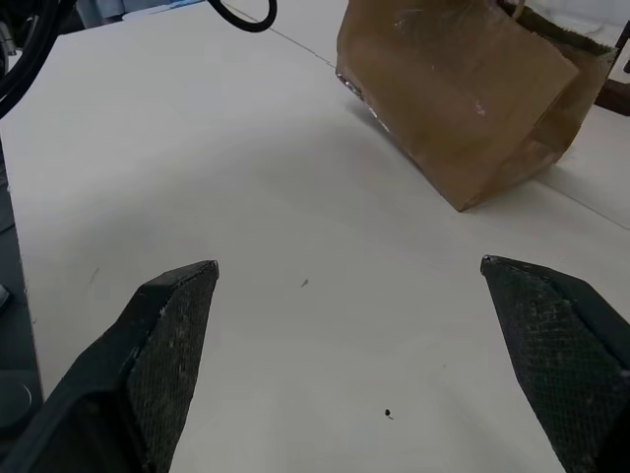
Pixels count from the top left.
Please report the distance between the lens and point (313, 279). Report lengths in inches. 9.9 inches
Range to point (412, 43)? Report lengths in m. 0.303 metres
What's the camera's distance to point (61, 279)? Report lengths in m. 0.265 metres
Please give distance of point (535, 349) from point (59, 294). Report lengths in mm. 278 millimetres
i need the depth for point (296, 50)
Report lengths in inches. 19.6 inches
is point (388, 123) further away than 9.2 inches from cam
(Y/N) Y
